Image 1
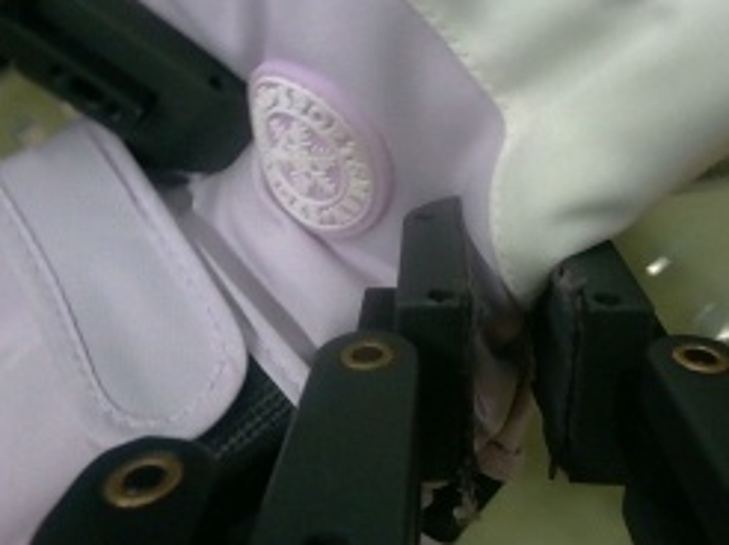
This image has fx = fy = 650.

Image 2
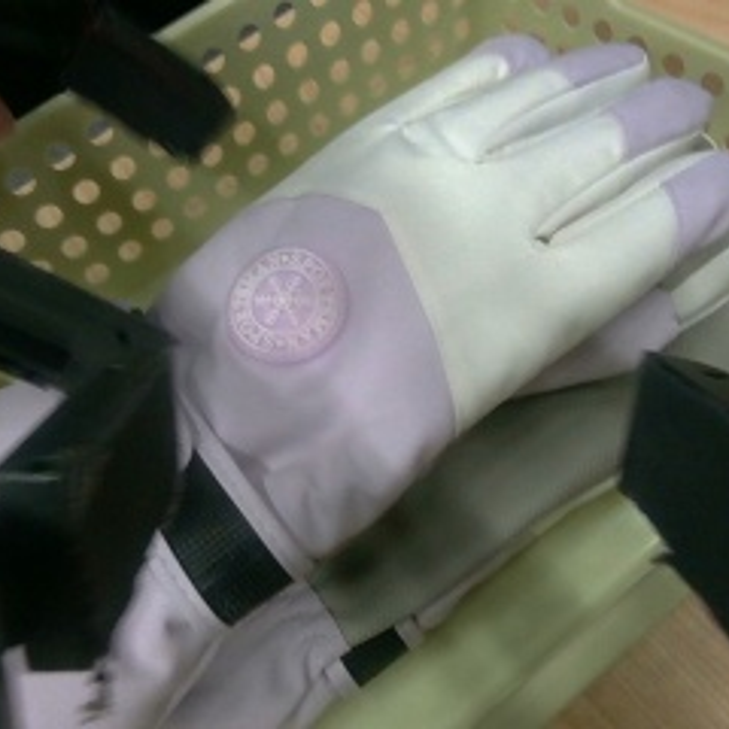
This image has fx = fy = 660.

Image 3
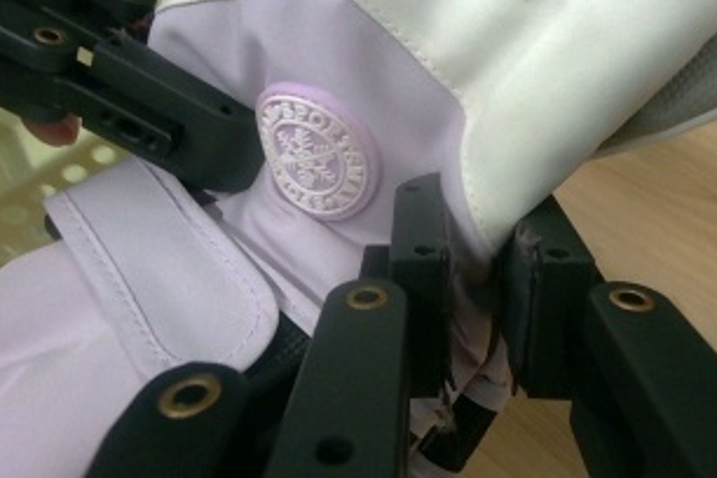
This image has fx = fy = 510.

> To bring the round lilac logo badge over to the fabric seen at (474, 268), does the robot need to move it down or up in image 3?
Down
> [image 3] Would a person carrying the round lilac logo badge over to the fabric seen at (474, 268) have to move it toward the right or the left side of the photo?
Right
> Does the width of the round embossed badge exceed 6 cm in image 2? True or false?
False
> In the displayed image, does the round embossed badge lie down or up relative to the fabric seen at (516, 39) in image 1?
Down
